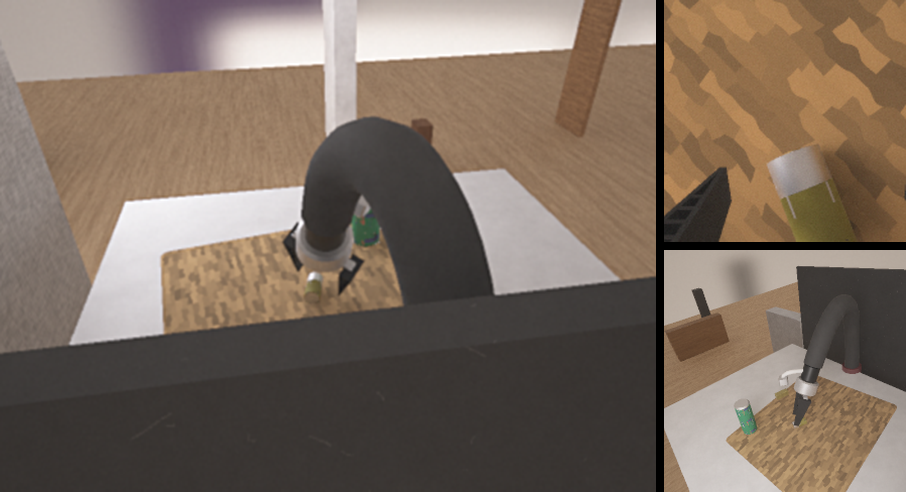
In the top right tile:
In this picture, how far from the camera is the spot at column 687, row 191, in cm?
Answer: 19.5 cm
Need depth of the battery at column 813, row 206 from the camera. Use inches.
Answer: 5.5 in
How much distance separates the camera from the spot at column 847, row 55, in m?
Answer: 0.161 m
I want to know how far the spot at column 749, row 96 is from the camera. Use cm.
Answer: 18.1 cm
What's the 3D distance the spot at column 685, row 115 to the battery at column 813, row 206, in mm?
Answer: 97 mm
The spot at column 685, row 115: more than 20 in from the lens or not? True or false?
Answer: False
